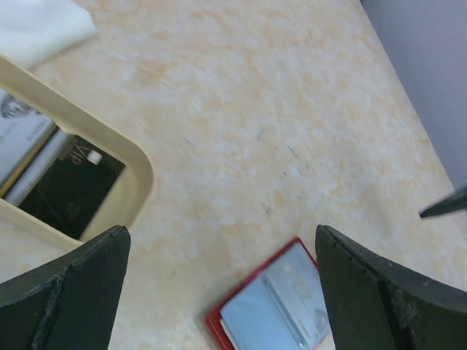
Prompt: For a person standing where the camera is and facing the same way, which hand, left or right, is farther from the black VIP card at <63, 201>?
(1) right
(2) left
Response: 1

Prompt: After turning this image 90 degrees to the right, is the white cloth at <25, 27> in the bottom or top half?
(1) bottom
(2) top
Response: 2

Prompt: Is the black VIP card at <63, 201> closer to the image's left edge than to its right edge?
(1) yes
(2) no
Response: 1

